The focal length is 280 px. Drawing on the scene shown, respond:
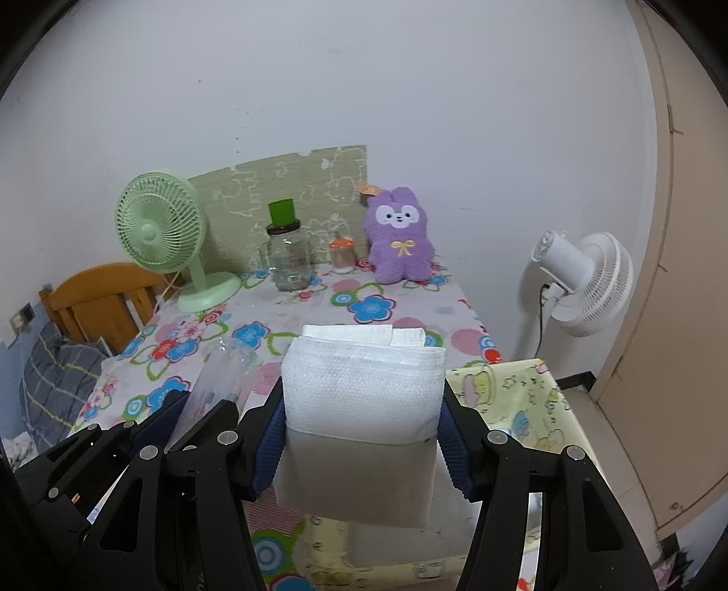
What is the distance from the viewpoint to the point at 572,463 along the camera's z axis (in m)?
0.05

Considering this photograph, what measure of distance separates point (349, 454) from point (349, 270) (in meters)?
0.56

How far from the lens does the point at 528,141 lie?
1.732 ft

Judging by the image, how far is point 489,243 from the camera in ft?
2.24

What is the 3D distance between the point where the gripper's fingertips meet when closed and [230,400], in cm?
8.0

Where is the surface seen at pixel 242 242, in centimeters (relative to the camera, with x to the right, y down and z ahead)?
(-30.9, -17.8, 66.4)

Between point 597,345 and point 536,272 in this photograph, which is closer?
point 536,272

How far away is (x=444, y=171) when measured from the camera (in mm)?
586

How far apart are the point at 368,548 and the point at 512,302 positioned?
79.8 cm

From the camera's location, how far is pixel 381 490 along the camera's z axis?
9.1 cm

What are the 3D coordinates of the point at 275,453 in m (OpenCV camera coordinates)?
(-0.030, 0.049, 0.084)

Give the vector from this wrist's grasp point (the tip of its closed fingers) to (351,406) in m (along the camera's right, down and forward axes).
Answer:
(-0.005, -0.004, -0.038)

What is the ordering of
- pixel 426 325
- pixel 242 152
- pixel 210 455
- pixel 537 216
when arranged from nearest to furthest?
pixel 210 455 → pixel 426 325 → pixel 242 152 → pixel 537 216

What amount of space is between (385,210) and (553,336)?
2.667 feet

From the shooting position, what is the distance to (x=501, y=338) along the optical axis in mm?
852

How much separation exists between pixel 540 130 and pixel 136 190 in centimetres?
93.5

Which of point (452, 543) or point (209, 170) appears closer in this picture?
point (452, 543)

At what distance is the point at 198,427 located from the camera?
4.10 inches

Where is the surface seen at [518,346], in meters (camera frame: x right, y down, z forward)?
(0.555, 0.121, 0.878)

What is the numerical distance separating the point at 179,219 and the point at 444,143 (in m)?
0.59

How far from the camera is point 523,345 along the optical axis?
877mm

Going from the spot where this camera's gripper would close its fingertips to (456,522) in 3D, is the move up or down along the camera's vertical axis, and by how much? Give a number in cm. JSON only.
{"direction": "down", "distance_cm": 14.3}

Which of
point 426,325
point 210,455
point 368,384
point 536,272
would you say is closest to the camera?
point 210,455

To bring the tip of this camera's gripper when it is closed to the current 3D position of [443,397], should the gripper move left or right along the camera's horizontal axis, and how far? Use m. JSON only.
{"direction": "right", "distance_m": 0.029}

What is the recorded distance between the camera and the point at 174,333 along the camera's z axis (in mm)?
482

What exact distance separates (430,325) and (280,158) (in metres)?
0.49

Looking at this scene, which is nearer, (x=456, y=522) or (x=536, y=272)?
(x=456, y=522)
